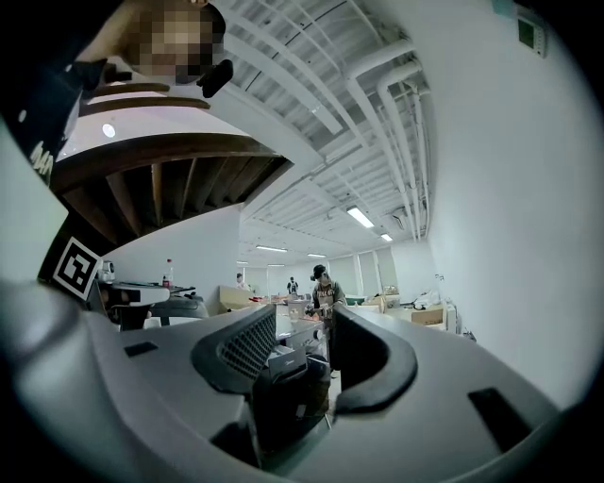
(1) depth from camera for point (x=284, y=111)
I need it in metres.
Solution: about 1.068 m
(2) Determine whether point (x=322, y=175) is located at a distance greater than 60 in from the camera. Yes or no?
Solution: yes
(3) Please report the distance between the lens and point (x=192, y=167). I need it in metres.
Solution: about 0.793 m
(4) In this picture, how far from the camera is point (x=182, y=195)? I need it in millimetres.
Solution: about 1061 mm
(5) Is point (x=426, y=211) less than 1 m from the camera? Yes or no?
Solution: no
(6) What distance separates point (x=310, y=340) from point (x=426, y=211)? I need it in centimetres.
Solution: about 357.4 cm
